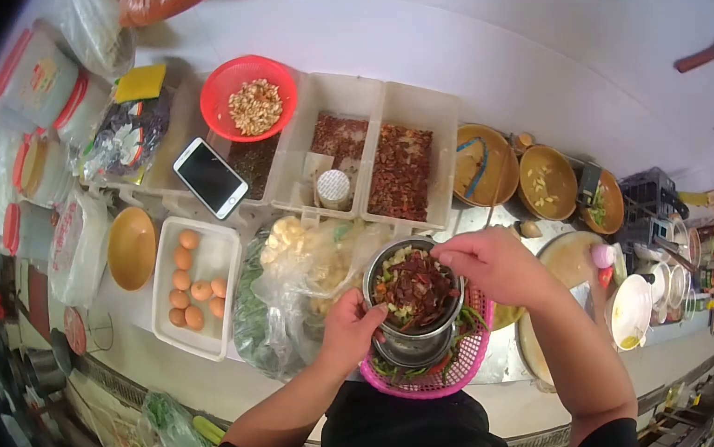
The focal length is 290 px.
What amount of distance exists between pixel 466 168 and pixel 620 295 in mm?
592

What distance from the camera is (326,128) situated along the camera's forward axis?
2.070ft

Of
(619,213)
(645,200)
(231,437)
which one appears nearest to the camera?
(231,437)

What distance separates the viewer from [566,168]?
1.933 ft

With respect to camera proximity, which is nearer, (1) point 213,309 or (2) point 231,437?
(2) point 231,437

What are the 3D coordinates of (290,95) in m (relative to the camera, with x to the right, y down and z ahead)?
(-0.129, -0.238, 0.487)

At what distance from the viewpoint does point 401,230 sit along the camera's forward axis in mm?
464

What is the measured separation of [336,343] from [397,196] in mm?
337

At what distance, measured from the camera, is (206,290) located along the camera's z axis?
539 mm

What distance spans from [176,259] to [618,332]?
3.988 feet

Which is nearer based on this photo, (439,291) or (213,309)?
(439,291)

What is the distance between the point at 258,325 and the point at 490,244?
378mm

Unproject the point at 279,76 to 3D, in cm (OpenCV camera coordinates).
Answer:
(-15.8, -28.3, 49.0)

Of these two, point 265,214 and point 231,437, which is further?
point 265,214

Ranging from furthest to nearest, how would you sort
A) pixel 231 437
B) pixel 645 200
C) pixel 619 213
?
1. pixel 619 213
2. pixel 645 200
3. pixel 231 437

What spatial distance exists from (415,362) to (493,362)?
0.24 m

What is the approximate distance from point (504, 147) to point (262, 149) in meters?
0.53

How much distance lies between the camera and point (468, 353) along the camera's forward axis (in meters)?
0.51

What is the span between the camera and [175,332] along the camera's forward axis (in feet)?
1.64

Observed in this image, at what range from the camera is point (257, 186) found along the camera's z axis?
1.781 ft

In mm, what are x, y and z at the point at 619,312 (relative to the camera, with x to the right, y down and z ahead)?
(748, 256, 533)

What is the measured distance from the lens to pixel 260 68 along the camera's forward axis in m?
0.47

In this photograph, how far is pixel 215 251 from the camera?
1.948 feet
